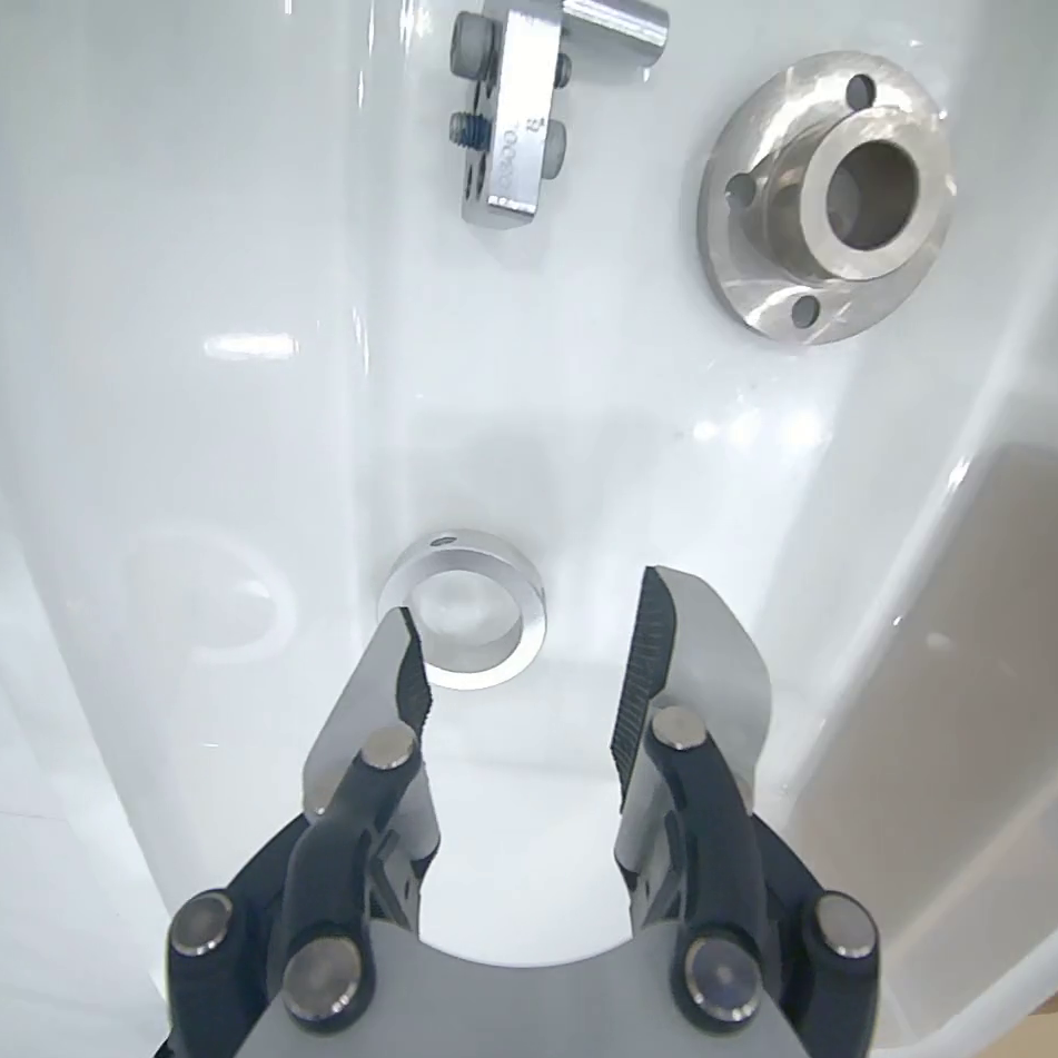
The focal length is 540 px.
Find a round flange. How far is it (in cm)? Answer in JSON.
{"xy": [829, 185], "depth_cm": 11.1}
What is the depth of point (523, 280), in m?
0.13
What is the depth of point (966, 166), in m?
0.12
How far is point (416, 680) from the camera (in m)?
0.11
